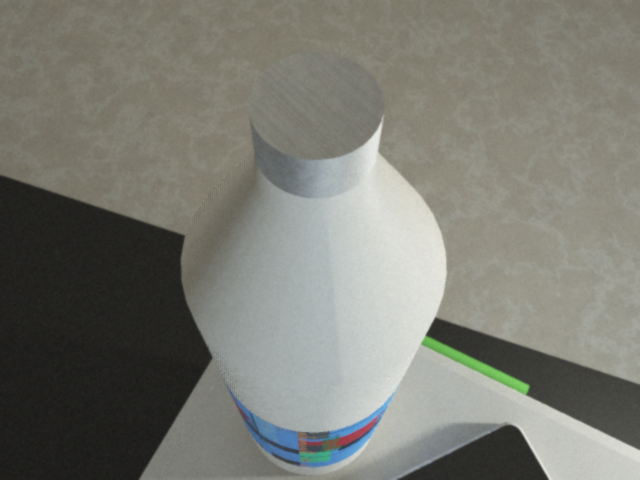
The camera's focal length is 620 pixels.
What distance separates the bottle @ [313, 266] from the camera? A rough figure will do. 6 inches
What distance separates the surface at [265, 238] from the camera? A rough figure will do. 6 inches
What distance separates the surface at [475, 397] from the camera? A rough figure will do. 16 inches
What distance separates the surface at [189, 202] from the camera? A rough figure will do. 65 inches
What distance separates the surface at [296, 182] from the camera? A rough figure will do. 6 inches
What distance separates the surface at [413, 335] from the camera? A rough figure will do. 8 inches
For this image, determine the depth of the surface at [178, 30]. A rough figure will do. 76 inches
